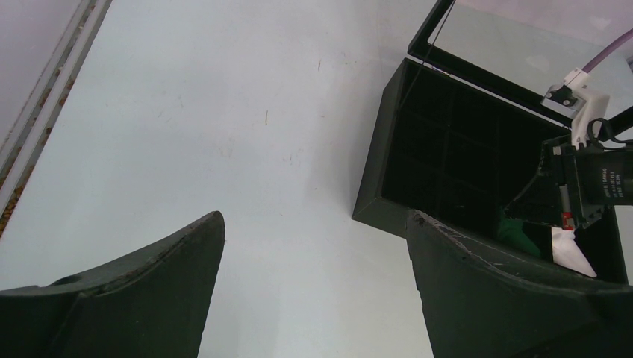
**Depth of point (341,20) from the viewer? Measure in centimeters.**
57.4 centimeters

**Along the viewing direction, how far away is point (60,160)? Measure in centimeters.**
36.2 centimeters

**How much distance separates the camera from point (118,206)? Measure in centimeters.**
35.7 centimeters

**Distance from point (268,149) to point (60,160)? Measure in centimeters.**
23.9 centimeters

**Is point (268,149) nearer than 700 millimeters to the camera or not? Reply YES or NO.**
YES

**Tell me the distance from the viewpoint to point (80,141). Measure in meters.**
0.376 meters

